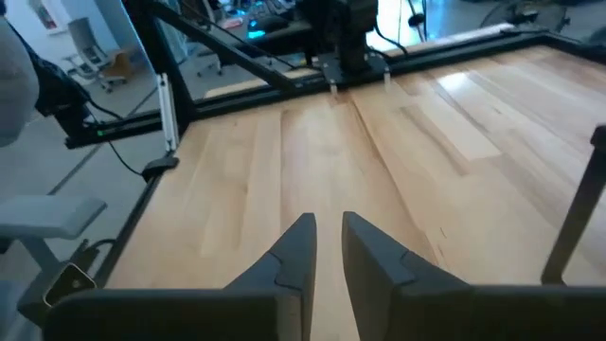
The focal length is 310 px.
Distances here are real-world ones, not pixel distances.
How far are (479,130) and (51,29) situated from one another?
511.3cm

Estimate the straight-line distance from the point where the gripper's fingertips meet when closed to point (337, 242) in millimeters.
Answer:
208

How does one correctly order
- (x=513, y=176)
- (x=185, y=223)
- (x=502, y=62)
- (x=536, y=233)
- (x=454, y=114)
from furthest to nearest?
(x=502, y=62), (x=454, y=114), (x=185, y=223), (x=513, y=176), (x=536, y=233)

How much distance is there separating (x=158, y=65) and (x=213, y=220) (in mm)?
362

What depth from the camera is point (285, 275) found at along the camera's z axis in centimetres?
6.2

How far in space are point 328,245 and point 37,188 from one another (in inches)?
113.14

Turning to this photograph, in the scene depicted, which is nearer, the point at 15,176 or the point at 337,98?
the point at 337,98

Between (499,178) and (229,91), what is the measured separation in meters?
0.584

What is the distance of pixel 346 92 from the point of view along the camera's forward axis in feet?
1.982

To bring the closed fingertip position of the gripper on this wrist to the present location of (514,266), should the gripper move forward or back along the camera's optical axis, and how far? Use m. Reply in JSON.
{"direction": "forward", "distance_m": 0.141}

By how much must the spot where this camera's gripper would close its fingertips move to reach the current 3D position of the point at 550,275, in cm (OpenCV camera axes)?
(17.7, 5.8, 12.0)

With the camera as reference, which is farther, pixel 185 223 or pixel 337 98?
pixel 337 98

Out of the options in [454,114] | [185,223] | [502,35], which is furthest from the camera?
[502,35]

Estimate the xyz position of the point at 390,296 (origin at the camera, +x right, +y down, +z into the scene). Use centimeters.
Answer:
(1.9, 2.6, 6.4)

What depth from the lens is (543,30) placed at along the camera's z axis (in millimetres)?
602

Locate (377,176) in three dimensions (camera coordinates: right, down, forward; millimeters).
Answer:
(94, 5, 379)

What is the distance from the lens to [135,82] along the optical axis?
3.992m

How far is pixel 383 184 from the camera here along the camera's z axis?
14.37 inches

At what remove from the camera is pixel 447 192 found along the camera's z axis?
0.332 metres

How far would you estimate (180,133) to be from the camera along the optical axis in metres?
0.598

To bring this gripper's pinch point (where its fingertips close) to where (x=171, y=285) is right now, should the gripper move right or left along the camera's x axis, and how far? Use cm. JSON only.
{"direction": "left", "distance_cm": 14.1}

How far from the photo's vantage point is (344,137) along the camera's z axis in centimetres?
47.0

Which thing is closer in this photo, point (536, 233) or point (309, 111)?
point (536, 233)

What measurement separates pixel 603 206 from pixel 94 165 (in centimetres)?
297.4

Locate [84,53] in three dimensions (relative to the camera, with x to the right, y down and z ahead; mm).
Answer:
(-2729, -1509, 3845)

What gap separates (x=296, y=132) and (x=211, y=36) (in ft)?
0.816

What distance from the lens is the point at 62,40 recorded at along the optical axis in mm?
3893
